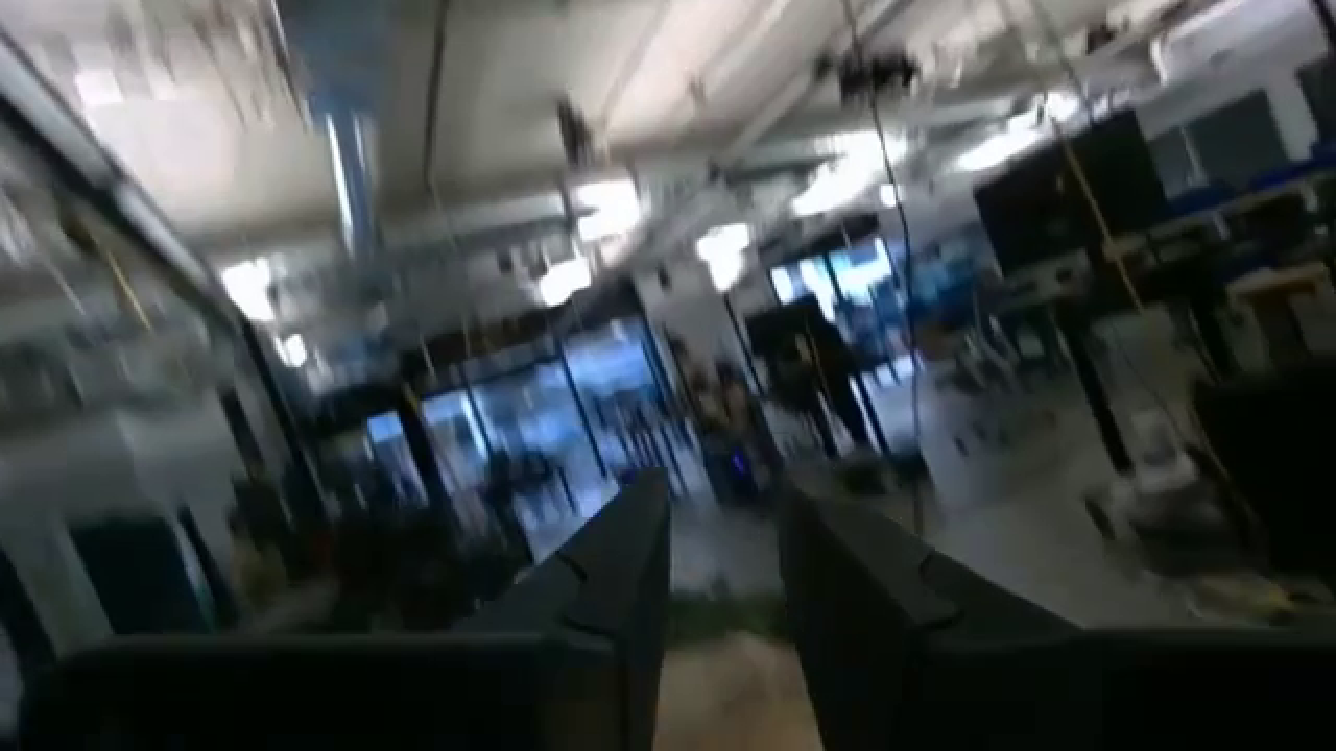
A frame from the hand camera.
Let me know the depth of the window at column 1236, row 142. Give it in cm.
328.0 cm
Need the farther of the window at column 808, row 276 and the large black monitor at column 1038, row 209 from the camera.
the window
